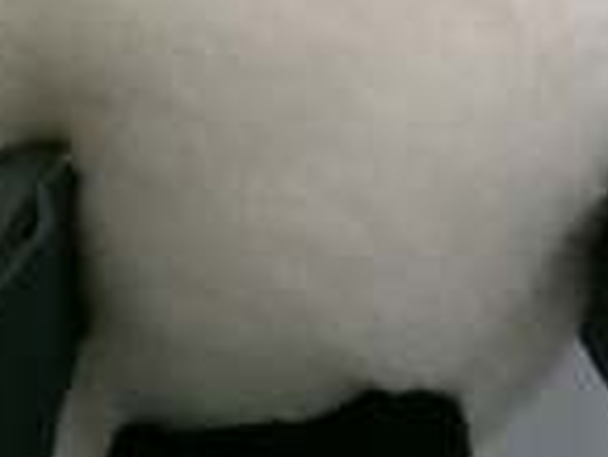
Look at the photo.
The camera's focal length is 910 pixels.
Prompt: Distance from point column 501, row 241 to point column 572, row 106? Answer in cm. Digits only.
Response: 1.6

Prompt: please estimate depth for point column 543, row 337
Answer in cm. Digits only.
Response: 10.2

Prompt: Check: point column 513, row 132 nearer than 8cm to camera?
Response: No.

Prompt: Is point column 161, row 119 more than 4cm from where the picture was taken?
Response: Yes.

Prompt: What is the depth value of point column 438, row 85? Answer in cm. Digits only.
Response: 10.2

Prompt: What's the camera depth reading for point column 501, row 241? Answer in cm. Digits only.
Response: 9.5

